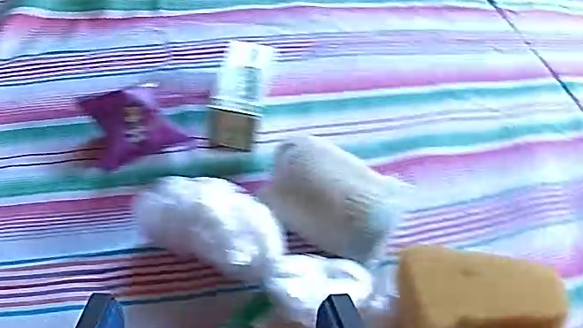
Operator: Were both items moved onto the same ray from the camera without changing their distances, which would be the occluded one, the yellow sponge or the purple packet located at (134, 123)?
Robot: The purple packet
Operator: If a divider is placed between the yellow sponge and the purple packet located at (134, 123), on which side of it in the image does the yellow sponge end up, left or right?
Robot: Right
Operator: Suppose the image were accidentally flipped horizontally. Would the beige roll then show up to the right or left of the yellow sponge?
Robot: Right
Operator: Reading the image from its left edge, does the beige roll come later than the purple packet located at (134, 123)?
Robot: Yes
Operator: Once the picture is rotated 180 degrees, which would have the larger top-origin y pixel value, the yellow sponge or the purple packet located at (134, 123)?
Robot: The purple packet
